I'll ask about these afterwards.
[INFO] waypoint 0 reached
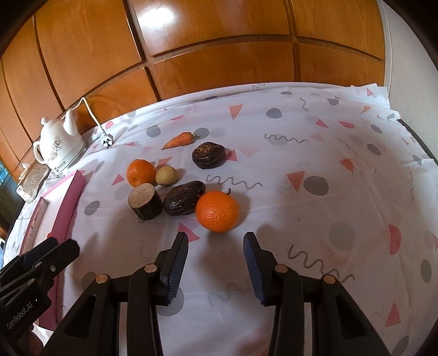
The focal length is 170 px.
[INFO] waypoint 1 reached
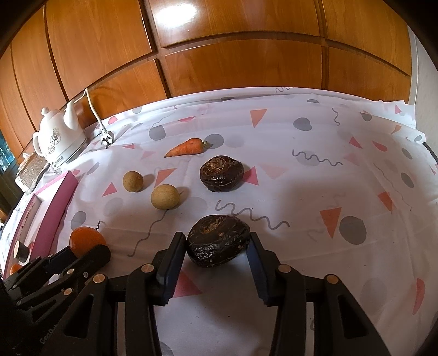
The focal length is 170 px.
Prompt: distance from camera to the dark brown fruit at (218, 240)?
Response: 10.3 centimeters

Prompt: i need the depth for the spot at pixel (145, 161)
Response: 22.9 centimeters

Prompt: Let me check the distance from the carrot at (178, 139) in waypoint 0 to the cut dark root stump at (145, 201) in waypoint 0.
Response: 13.7 centimeters

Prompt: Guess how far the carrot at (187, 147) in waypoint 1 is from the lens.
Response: 21.3 centimeters

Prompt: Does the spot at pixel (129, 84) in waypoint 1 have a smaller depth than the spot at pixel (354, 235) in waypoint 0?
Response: no

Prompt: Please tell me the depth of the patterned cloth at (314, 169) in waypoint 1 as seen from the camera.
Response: 16.5 centimeters

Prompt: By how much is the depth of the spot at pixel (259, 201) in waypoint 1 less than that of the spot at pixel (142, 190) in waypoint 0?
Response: 2.4 centimeters

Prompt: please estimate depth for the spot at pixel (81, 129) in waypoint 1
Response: 35.7 centimeters

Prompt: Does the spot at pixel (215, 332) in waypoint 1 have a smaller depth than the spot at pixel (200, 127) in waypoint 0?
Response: yes

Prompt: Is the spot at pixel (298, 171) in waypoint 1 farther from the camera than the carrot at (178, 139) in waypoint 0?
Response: no

